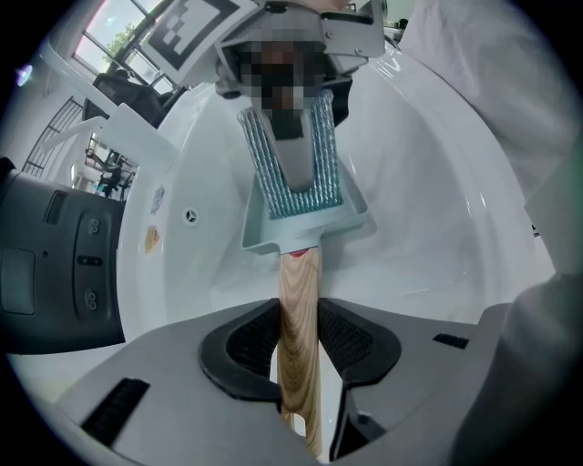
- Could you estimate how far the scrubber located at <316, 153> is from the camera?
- Looks like 118 mm.
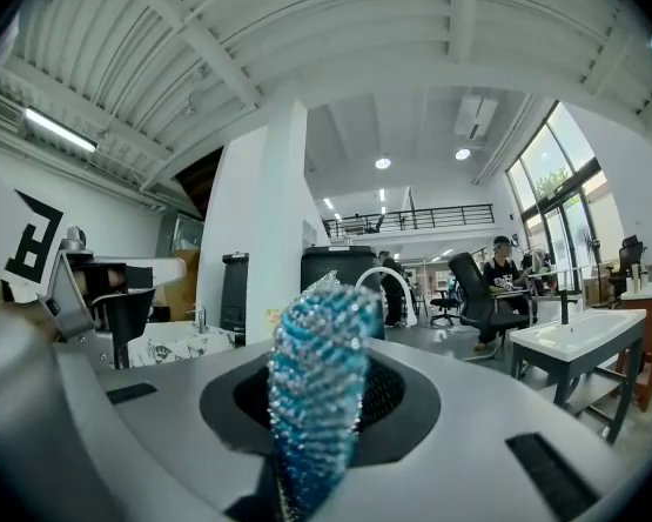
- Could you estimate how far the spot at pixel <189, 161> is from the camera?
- Looks like 1845 mm.
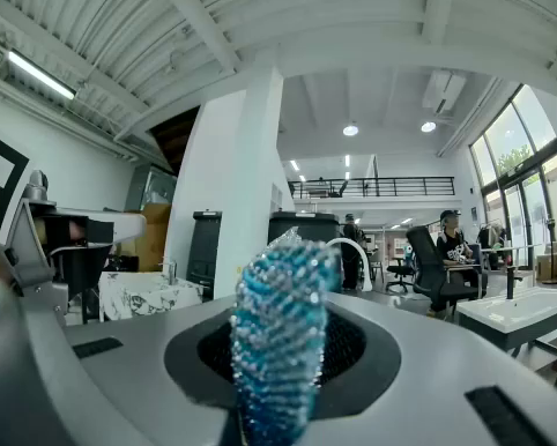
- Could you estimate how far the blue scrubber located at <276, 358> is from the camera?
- Looks like 66 mm.
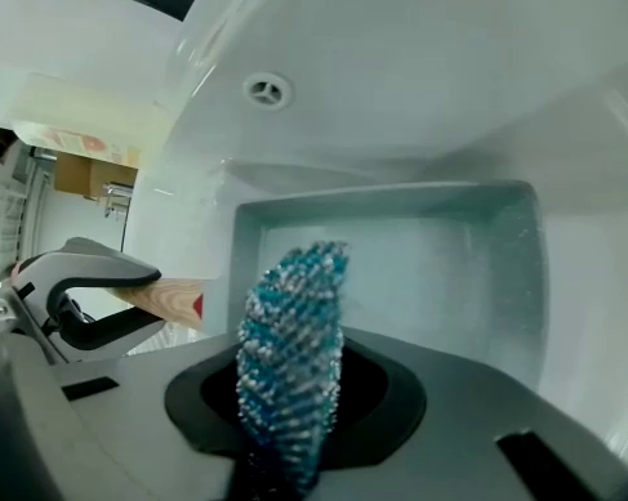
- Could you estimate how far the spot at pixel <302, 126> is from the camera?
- Looks like 107 mm.
